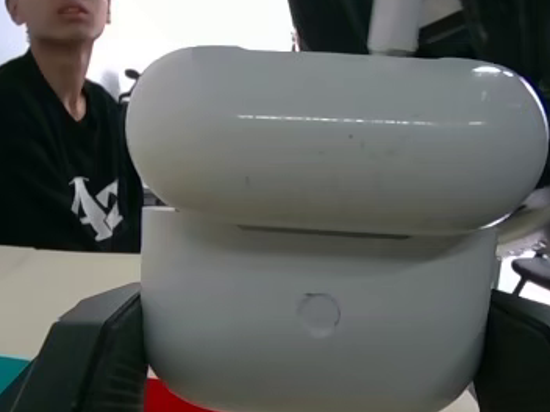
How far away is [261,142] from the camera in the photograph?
74 mm

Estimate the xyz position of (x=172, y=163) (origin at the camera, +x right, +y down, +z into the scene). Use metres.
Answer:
(-0.012, -0.005, 0.076)

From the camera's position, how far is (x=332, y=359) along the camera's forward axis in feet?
0.270

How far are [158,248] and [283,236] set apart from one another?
0.061 ft

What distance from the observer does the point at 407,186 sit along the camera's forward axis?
0.074 m

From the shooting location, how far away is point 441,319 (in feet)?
0.266

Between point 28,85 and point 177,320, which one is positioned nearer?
point 177,320

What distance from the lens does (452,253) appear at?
0.082 metres

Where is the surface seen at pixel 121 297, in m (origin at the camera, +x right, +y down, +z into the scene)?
(-0.023, 0.014, 0.091)

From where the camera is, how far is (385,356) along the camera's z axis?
0.267ft

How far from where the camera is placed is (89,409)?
0.212ft

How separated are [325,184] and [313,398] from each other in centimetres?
3.1

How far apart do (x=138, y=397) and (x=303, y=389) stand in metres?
0.024

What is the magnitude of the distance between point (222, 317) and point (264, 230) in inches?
0.52

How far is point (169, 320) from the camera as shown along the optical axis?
86 mm

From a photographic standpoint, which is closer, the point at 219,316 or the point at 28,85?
the point at 219,316

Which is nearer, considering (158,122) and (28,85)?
(158,122)

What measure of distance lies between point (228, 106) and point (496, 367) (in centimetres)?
5.2

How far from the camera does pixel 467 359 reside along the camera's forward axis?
0.084m

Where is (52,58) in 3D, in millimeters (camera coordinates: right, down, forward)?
(-350, -231, 990)

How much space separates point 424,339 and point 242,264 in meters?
0.026
